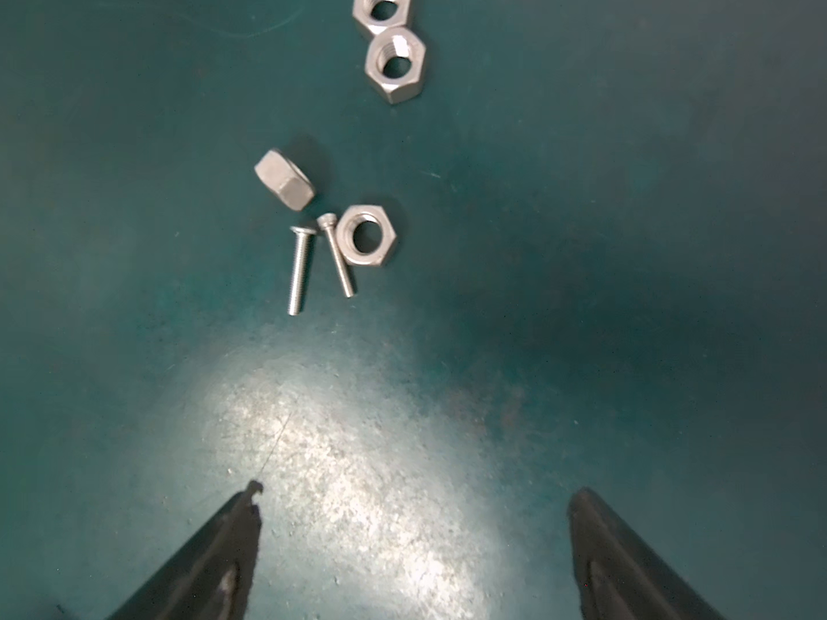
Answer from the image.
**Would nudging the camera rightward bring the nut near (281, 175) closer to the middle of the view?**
No

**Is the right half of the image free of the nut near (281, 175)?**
Yes

